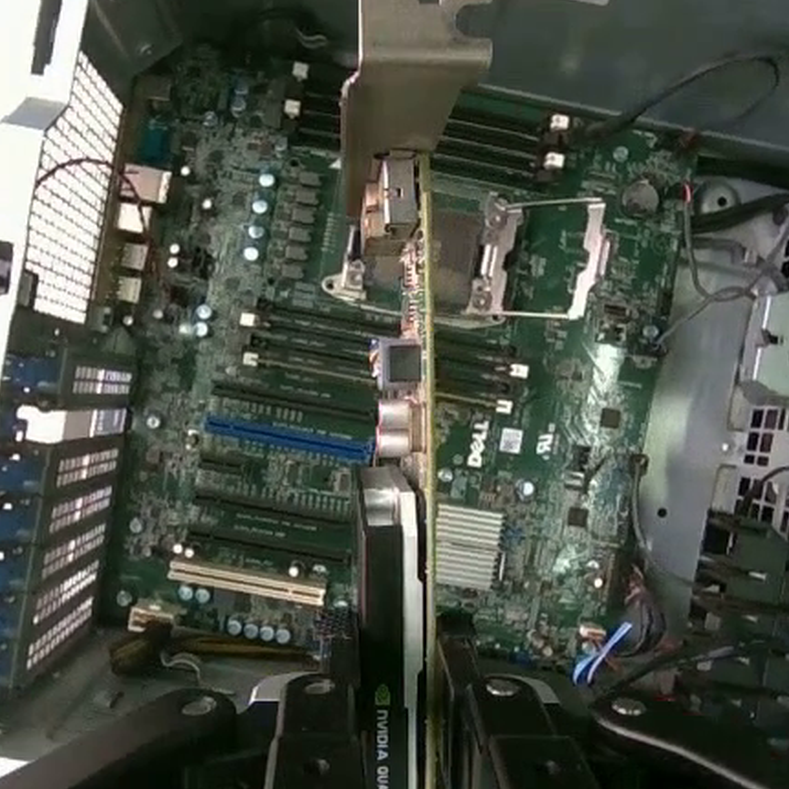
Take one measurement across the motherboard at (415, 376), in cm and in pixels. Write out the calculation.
Real size ≈ 29.7 cm
Endpoints: (124, 332), (647, 411)
Size in the image = √((647 - 124)² + (411 - 332)²) = 529 px
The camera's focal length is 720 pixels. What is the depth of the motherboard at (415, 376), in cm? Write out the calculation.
Depth = focal length · real size / size in the image = 720 · 29.7 / 529 = 40.4 cm
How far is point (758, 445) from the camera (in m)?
0.404
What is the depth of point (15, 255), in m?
0.251
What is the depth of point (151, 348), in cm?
40.0
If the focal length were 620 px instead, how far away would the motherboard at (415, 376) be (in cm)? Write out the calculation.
Depth = focal length · real size / size in the image = 620 · 29.7 / 529 = 34.8 cm
